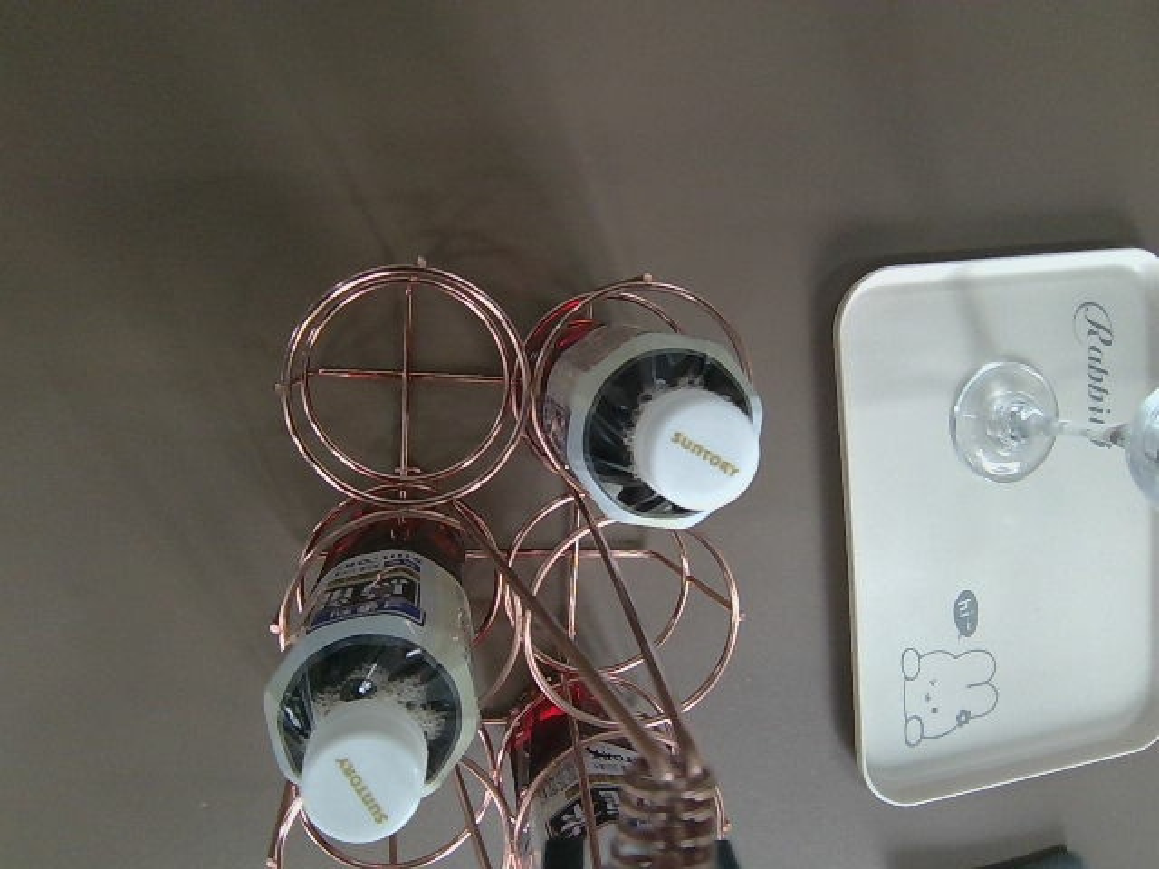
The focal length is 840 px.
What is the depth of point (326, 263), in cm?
39.9
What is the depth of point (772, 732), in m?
0.47
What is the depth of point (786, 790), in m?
0.48
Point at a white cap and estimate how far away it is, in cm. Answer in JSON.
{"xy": [364, 768], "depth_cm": 20.8}
